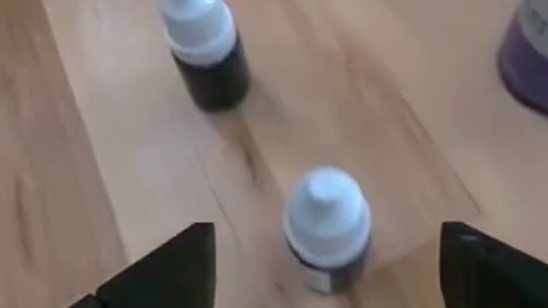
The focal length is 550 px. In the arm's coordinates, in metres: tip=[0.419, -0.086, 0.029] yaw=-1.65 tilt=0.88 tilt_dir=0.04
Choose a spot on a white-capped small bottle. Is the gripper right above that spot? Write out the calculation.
White-capped small bottle: pixel (327, 213)
Where the gripper would land: (334, 245)
Error right in the picture ≈ 0.000 m
Error up in the picture ≈ 0.002 m
Picture right, in the arm's axes = (cos(yaw), sin(yaw)) = (cos(-1.65), sin(-1.65)) = (-0.079, -0.997)
Picture up, in the arm's axes = (-sin(yaw), cos(yaw)) = (0.997, -0.079)
Move = error right × picture right + error up × picture up = 0.000 × (-0.079, -0.997) + 0.002 × (0.997, -0.079) = (0.002, 0.000) m
Target = tip + move = (0.419, -0.086) + (0.002, 0.000) = (0.421, -0.086) m
Distance to move = √(0.002² + 0.000²) = 0.002 m
Lined up (within 0.02 m)? 0.002 < 0.02, so yes
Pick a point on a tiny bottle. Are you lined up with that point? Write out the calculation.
Tiny bottle: pixel (201, 35)
Where the gripper would land: (334, 245)
Error right in the picture ≈ -0.029 m
Error up in the picture ≈ 0.051 m
Picture right, in the arm's axes = (cos(yaw), sin(yaw)) = (cos(-1.65), sin(-1.65)) = (-0.079, -0.997)
Picture up, in the arm's axes = (-sin(yaw), cos(yaw)) = (0.997, -0.079)
Move = error right × picture right + error up × picture up = -0.029 × (-0.079, -0.997) + 0.051 × (0.997, -0.079) = (0.053, 0.025) m
Target = tip + move = (0.419, -0.086) + (0.053, 0.025) = (0.472, -0.061) m
Distance to move = √(0.053² + 0.025²) = 0.059 m
Lined up (within 0.02 m)? 0.059 ≥ 0.02, so no
